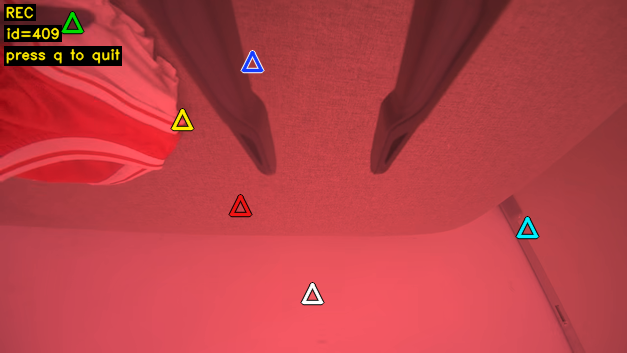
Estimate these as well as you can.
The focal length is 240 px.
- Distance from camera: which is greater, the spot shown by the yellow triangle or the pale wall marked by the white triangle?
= pale wall marked by the white triangle
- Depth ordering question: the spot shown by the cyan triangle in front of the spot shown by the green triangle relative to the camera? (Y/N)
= N
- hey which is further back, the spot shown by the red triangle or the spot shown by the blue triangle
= spot shown by the red triangle
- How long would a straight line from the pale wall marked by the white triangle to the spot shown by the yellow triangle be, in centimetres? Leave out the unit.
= 47.1
